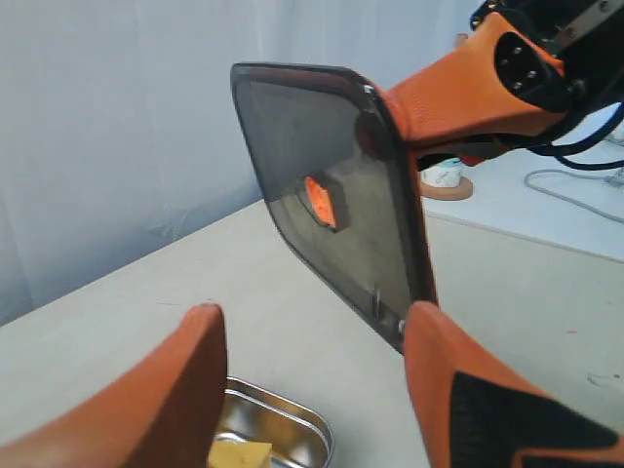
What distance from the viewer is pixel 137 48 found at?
74.5cm

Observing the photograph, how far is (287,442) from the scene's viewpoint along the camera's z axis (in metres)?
0.445

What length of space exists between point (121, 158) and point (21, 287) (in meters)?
0.238

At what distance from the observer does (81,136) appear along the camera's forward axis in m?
0.712

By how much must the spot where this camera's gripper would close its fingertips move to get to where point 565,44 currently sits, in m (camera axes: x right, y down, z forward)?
(0.121, -0.113, 0.114)

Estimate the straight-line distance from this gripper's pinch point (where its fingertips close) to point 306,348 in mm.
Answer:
496

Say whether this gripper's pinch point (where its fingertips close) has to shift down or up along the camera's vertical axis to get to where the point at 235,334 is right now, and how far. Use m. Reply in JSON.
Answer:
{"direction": "down", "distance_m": 0.126}

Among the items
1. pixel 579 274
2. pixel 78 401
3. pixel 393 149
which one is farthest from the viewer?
pixel 579 274

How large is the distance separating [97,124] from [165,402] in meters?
0.735

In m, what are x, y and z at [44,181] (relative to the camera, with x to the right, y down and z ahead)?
(-0.378, -0.043, 0.687)

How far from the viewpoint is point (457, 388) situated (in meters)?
0.084

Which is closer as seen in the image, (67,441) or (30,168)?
(67,441)

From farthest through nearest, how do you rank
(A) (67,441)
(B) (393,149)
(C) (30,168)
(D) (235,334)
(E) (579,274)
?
(E) (579,274), (C) (30,168), (D) (235,334), (B) (393,149), (A) (67,441)

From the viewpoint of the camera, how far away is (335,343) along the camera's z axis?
0.605 metres

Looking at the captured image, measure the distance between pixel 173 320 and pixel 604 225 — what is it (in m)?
0.814

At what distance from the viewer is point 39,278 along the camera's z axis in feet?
2.382

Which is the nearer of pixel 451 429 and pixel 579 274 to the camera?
pixel 451 429

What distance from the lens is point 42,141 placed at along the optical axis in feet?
2.194

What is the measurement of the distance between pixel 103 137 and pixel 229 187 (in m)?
0.310

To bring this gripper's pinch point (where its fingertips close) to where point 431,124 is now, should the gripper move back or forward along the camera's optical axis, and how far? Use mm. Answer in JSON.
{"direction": "forward", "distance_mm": 114}

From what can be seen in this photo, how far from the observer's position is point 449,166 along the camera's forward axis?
3.364ft

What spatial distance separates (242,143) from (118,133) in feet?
0.944

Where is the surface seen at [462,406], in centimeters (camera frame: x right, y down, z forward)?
(2.6, 3.3, 8.1)

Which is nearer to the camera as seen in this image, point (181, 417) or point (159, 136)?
point (181, 417)

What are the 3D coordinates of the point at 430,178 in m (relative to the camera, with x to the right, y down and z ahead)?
(0.266, -0.075, 1.068)

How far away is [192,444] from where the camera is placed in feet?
0.300

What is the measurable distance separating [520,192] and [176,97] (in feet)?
2.510
